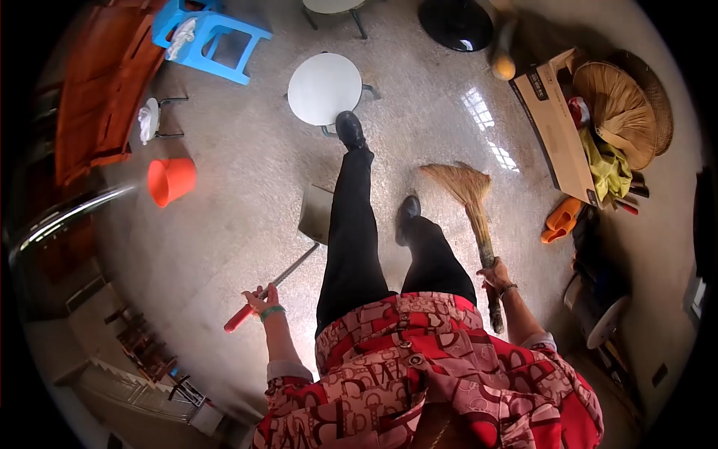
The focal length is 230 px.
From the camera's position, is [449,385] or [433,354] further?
[433,354]

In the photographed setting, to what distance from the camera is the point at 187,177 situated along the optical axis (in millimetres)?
1119

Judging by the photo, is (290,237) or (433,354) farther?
(290,237)

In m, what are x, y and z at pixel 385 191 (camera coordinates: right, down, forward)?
(0.115, -0.151, 1.055)

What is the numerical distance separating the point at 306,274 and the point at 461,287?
994mm

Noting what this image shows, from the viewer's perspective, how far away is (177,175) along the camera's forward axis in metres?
1.045

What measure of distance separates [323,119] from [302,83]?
0.161m

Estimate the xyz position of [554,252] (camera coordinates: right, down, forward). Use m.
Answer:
(1.088, 0.156, 0.945)

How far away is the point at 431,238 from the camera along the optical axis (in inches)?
24.60

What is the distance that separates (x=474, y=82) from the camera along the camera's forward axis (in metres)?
0.791

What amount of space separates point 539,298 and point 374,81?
151.3 cm

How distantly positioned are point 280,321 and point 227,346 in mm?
2075

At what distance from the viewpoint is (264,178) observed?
45.67 inches

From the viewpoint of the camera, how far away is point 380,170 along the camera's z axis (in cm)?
102.6

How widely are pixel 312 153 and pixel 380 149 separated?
0.327 metres

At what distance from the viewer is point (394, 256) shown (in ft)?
3.773

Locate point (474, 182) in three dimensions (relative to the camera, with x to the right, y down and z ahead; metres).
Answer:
(0.447, -0.164, 0.817)

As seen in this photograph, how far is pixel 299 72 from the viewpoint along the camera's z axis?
0.689 meters

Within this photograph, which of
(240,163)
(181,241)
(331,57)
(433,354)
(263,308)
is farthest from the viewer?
(181,241)

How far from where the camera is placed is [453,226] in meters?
1.044

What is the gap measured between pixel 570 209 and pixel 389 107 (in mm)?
1077

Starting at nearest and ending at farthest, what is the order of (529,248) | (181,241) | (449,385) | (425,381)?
(449,385) → (425,381) → (529,248) → (181,241)

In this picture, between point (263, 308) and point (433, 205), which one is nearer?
point (263, 308)
